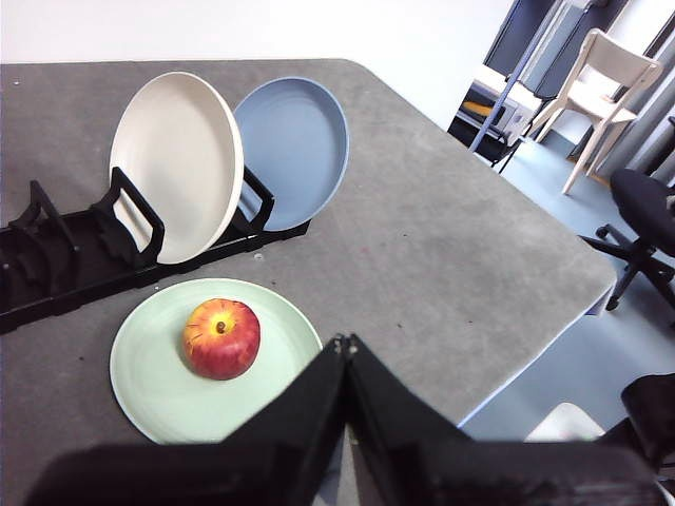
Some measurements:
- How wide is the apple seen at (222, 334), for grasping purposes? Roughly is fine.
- 7cm.
